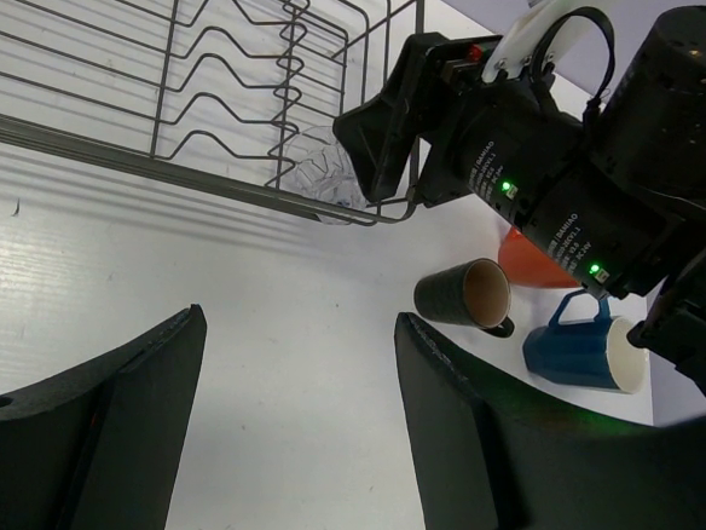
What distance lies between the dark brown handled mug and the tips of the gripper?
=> 38.0 cm
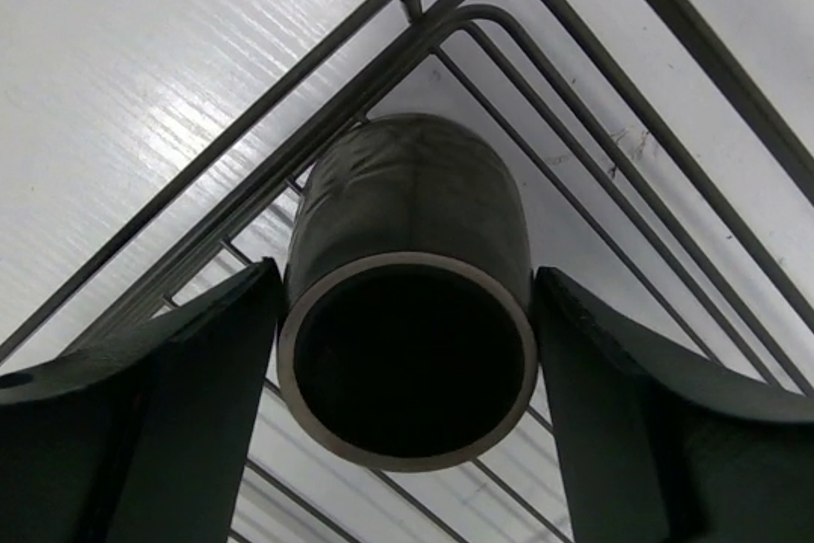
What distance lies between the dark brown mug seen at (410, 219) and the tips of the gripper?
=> 4.1 cm
